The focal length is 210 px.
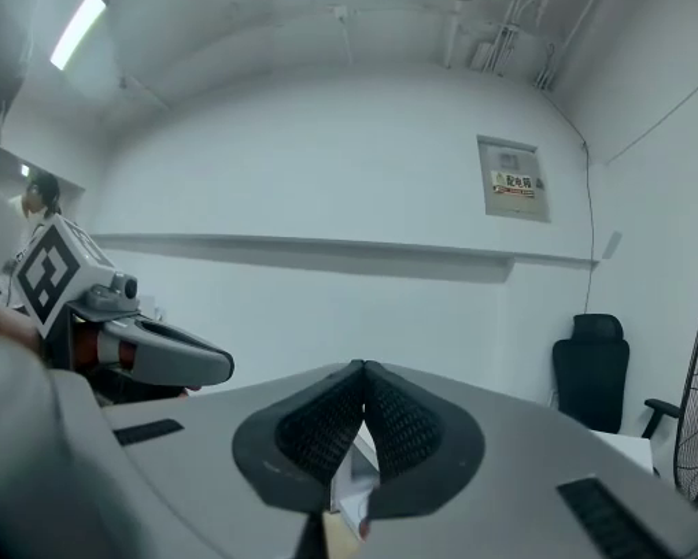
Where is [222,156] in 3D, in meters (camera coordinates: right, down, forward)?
(-0.957, -0.889, 1.268)

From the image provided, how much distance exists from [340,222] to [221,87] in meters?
2.038

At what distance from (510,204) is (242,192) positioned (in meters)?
1.655

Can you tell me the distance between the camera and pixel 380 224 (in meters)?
1.030

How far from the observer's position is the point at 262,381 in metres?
1.238

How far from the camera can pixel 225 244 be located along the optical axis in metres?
1.355

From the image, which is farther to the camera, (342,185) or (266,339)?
(266,339)

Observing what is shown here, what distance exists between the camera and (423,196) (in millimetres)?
1004

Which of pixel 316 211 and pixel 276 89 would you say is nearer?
pixel 316 211

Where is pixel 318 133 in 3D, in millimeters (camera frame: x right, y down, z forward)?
(-207, -931, 1141)

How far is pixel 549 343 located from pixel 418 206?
1092mm

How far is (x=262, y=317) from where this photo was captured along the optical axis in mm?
1266

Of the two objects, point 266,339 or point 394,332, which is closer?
point 394,332

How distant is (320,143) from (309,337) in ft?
3.920

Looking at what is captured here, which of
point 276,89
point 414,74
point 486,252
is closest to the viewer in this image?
point 486,252

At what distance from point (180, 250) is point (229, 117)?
1.172m

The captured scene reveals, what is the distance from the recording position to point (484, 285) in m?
1.048

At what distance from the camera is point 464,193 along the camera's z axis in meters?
0.968

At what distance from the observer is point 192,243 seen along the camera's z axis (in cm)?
141.9

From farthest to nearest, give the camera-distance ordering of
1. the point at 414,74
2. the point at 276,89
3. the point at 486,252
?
the point at 276,89 → the point at 414,74 → the point at 486,252

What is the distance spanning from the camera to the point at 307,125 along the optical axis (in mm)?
1161

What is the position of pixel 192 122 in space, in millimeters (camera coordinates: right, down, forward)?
(-1524, -1442, 1398)

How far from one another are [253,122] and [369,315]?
5.329 feet
